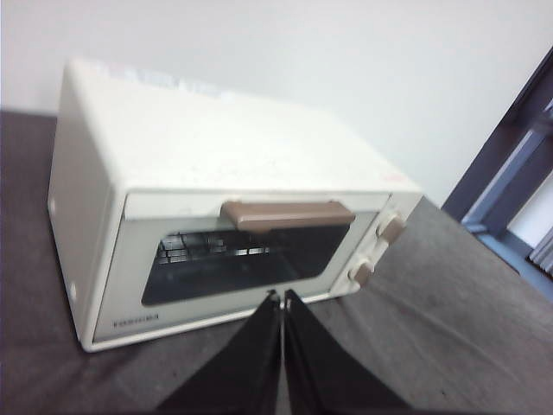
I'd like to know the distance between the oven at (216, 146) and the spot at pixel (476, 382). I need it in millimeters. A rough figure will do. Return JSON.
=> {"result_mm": 486}
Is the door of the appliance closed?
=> Yes, the door is closed.
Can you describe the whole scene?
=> A white toaster oven with a dark glass door, a brown handle and two brown knobs rests on a dark grey surface. Behind it is a plain pale wall, with a dark-framed object at the right edge. A dark, blurry part of what is probably the gripper pokes up from the bottom of the view.
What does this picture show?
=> A white Toshiba toaster oven with a brown handle sits on a dark grey surface.
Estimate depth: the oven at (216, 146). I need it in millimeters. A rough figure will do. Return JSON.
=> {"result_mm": 350}
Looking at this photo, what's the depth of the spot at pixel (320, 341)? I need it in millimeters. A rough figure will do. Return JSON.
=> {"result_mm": 87}
